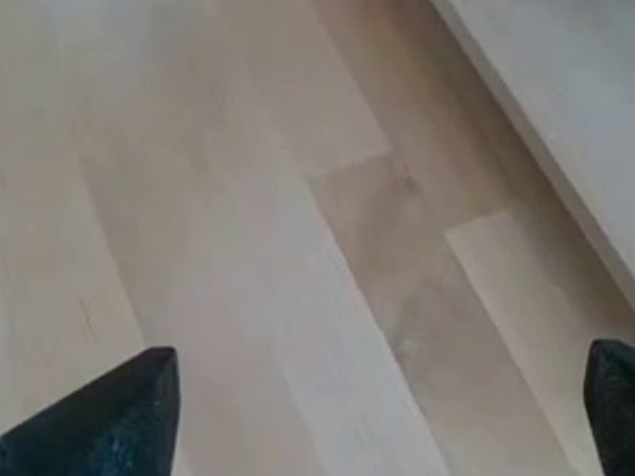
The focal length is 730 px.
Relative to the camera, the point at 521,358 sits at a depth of 30 cm.
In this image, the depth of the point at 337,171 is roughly 34 cm.
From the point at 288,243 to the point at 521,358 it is 11 cm.
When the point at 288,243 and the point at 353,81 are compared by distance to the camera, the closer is the point at 288,243.
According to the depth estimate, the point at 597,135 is 32 cm from the camera.
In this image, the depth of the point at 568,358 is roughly 31 cm.
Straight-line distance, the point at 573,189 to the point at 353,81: 12 cm.
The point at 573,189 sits 30 cm from the camera.
